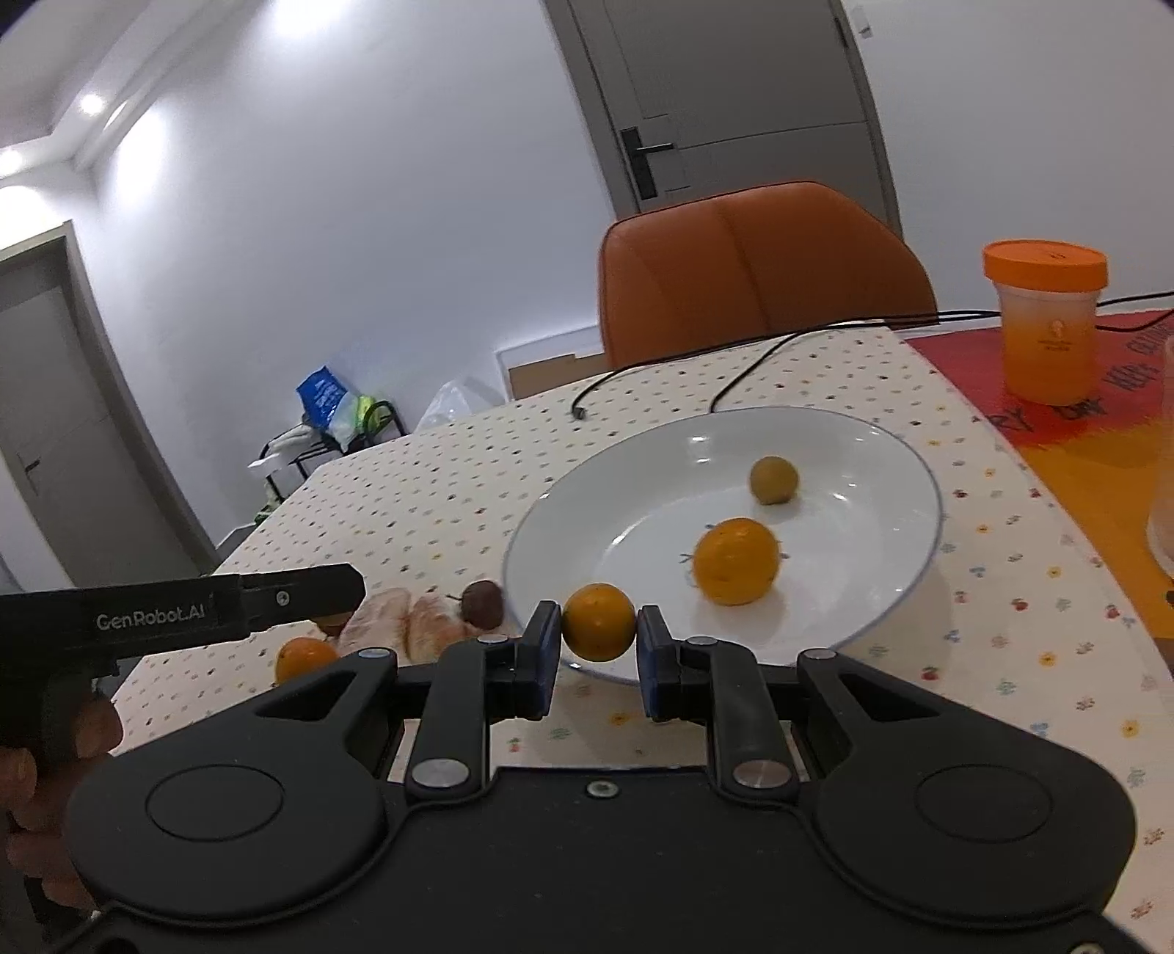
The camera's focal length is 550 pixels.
Subtracting the camera distance of the small orange at pixel (599,623) from that of the small olive-brown fruit at pixel (773,479), is the result positive or negative? -> positive
In a depth map where nearer surfaces are rendered brighter, which of the small olive-brown fruit at pixel (773,479) or the small orange at pixel (599,623) would appear darker? -> the small olive-brown fruit
In the camera's image, would moving the dark round fruit at pixel (483,601) straight to the right head it toward the small olive-brown fruit at pixel (773,479)? -> yes
From the camera's angle, does the small olive-brown fruit at pixel (773,479) head right if it's pushed away from the dark round fruit at pixel (483,601)? -> yes
